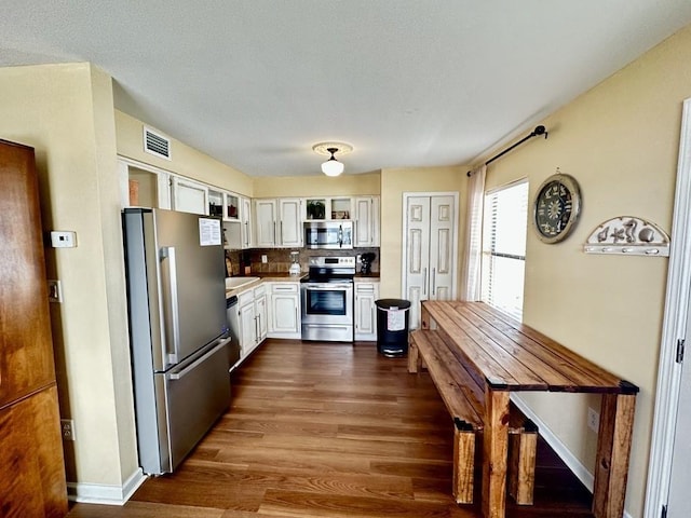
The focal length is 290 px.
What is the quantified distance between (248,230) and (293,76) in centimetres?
305

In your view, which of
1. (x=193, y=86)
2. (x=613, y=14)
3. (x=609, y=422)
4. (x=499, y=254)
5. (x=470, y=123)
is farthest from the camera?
(x=499, y=254)

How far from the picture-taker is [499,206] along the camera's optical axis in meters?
3.12

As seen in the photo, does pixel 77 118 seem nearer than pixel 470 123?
Yes

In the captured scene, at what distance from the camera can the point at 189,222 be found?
2.01 meters

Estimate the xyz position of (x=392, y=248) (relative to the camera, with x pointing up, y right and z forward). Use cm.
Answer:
(14, 65, 401)

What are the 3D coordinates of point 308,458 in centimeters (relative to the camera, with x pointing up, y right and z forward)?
(-138, -26, 201)

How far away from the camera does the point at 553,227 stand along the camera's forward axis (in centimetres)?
206

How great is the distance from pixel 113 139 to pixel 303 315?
3.00 m

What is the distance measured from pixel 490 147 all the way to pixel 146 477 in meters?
3.91

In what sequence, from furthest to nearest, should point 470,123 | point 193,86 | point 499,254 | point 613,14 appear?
point 499,254, point 470,123, point 193,86, point 613,14

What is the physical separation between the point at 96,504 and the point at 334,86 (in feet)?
9.29

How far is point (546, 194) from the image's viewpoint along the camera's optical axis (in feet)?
7.01

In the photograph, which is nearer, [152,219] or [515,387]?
[515,387]

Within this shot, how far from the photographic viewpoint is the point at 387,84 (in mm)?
1742

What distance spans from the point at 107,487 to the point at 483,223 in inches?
150

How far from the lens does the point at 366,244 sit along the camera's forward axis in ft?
14.4

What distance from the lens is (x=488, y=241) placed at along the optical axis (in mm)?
3352

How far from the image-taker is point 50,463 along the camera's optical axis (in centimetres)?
154

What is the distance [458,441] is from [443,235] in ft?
9.10

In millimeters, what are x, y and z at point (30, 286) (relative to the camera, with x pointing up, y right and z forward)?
(-137, -1565, 1449)

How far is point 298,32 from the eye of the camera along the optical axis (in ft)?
4.24

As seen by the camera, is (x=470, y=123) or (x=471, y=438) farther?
(x=470, y=123)
